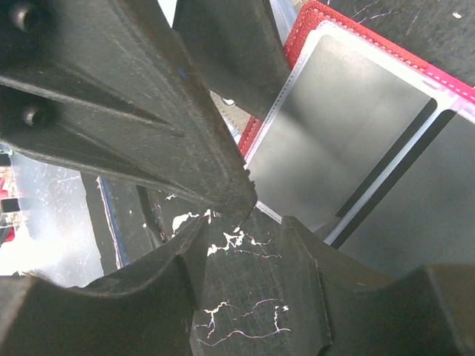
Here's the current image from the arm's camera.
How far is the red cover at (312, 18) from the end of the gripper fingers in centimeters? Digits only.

9.3

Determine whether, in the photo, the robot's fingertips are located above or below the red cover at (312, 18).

below

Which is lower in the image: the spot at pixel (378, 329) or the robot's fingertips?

the spot at pixel (378, 329)

